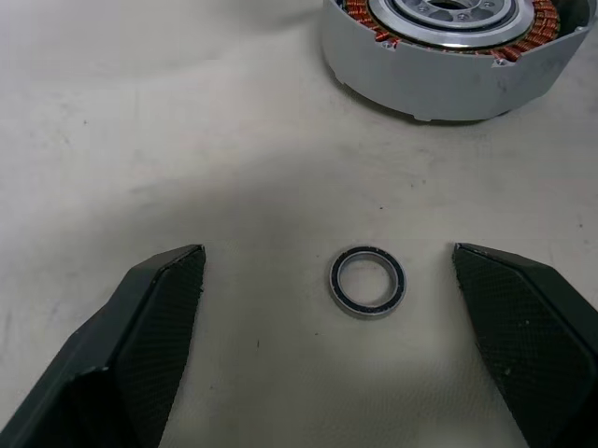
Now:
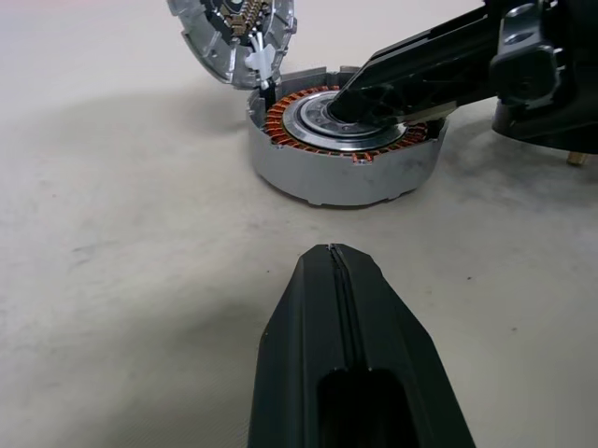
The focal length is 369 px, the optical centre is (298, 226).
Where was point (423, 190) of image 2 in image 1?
[545, 97]
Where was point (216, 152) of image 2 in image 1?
[274, 54]
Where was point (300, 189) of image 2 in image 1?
[404, 102]
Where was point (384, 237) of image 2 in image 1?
[511, 160]
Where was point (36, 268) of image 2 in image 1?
[93, 218]
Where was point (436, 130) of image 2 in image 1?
[580, 12]
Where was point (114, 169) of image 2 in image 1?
[151, 82]
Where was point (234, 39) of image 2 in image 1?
out of view
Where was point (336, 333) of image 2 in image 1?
on the gripper
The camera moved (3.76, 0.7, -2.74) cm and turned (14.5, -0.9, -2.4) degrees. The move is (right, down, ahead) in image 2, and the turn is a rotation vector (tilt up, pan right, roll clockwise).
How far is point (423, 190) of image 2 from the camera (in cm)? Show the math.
Same point in image 1: (545, 97)
Lens distortion: small
Without the rotation = (545, 97) rotated by (-14.5, 0.9, 2.4) degrees = (544, 204)
Disparity in x = 544 - 423 = 121 px
Pixels from centre = 544 - 298 = 246 px
Depth = (focal length * move right - pixels from centre * move ahead) / disparity = (369 * 3.76 - 246 * (-2.74)) / 121 = (1387.44 - (-674.04)) / 121 = 2061.48 / 121 = 17.0 cm
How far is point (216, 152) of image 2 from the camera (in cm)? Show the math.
Same point in image 1: (274, 54)
Lens distortion: small
Without the rotation = (274, 54) rotated by (-14.5, 0.9, 2.4) degrees = (286, 157)
Disparity in x = 286 - 216 = 70 px
Pixels from centre = 286 - 298 = -12 px
Depth = (focal length * move right - pixels from centre * move ahead) / disparity = (369 * 3.76 - (-12) * (-2.74)) / 70 = (1387.44 - 32.88) / 70 = 1354.56 / 70 = 19.4 cm
